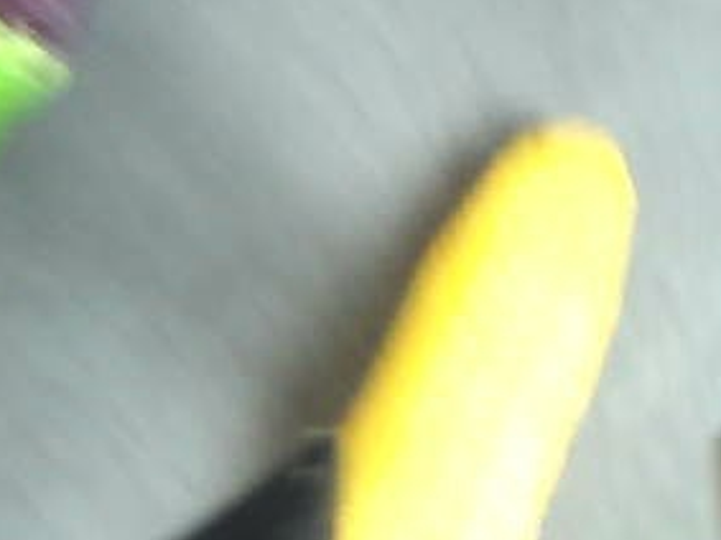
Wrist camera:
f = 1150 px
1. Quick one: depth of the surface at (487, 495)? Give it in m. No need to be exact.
~0.21 m.
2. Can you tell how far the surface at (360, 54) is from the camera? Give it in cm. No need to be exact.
~27 cm.
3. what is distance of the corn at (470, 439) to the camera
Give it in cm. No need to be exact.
~21 cm.
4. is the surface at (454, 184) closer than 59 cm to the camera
Yep.
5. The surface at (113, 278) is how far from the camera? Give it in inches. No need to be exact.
~10 in.
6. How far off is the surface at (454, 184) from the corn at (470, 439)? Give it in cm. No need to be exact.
~7 cm.
